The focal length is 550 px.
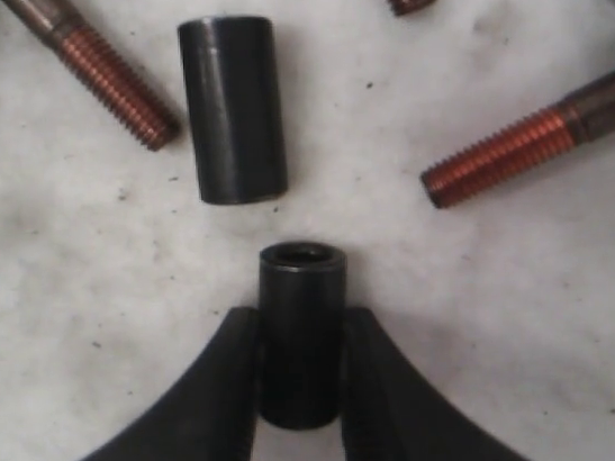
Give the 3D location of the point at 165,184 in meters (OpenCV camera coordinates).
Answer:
(-0.031, -0.010, 0.120)

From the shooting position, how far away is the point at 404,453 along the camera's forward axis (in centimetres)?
7.0

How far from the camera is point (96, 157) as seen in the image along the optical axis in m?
0.12

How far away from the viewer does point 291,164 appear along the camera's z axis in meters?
0.12

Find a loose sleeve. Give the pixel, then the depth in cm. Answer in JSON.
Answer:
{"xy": [233, 108], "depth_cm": 9.9}

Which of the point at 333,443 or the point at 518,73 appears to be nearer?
the point at 518,73

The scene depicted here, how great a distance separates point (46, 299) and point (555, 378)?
0.375 feet

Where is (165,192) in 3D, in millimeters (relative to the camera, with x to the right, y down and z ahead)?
(-31, -8, 120)

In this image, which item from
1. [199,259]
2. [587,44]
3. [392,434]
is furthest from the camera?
[199,259]

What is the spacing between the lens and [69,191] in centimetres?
12.3

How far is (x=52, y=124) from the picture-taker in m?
0.12

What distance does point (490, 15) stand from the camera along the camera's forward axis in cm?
10.3

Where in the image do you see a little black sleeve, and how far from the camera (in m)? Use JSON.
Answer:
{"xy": [300, 289], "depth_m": 0.105}

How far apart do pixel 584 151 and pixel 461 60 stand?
29mm

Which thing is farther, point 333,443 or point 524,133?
point 333,443

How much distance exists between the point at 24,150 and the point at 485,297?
10.5 centimetres

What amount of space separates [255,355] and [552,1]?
3.37 inches

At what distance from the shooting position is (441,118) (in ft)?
0.36

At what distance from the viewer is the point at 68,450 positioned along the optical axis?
0.460 feet
